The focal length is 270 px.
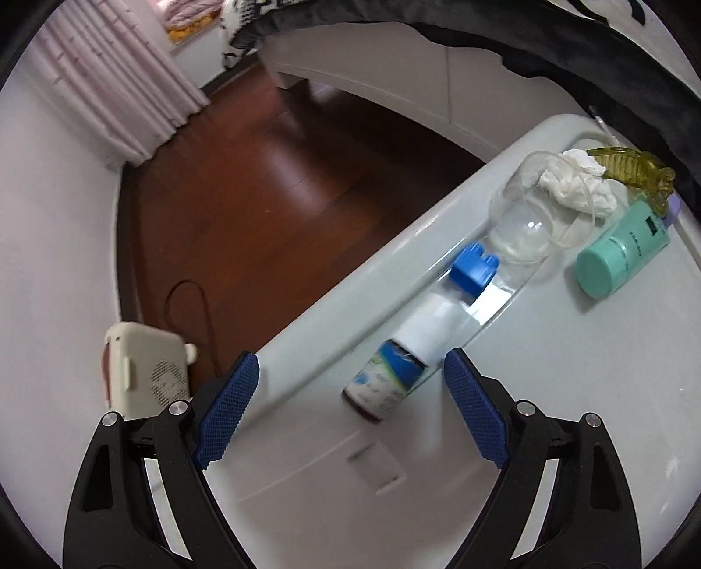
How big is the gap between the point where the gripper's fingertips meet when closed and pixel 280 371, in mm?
39

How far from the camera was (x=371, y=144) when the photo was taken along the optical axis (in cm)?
69.6

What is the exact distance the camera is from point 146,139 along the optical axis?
1.015 meters

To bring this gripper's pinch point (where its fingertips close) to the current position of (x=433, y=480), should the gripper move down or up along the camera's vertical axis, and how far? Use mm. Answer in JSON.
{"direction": "down", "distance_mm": 61}

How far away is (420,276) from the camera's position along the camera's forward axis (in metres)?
0.129

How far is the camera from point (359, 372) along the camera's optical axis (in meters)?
0.116

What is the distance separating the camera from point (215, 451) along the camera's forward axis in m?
0.065

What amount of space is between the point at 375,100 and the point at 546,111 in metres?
0.451

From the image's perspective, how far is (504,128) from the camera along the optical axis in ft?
1.107

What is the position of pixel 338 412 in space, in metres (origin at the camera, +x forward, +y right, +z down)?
(0.124, -0.008, 0.064)

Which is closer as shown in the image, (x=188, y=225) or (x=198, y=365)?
(x=198, y=365)

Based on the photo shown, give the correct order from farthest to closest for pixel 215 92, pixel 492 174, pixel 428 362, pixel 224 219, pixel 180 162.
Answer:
pixel 215 92, pixel 180 162, pixel 224 219, pixel 492 174, pixel 428 362

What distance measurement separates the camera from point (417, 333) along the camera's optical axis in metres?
0.114

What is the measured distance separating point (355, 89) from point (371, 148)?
182mm

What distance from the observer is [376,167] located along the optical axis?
66.0 centimetres

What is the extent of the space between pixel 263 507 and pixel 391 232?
549mm

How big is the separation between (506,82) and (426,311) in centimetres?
37.8

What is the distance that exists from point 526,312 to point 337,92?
1.049 metres

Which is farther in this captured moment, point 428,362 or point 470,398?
point 428,362

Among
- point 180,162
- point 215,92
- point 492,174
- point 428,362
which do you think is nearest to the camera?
point 428,362

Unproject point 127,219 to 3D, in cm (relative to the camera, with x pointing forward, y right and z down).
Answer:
(90.1, -105.6, -30.6)

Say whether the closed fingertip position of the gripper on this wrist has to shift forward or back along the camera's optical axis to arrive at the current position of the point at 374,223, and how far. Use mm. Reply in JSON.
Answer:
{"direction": "forward", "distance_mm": 470}

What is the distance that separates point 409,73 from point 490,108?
191 millimetres

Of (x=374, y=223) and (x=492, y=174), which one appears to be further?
(x=374, y=223)

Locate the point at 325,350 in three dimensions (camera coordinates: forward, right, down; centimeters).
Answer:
(13.0, -1.4, 3.3)

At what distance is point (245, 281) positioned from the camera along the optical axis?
2.097ft

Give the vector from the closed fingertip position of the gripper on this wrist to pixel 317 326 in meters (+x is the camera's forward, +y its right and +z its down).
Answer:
(0.004, -0.018, -0.014)
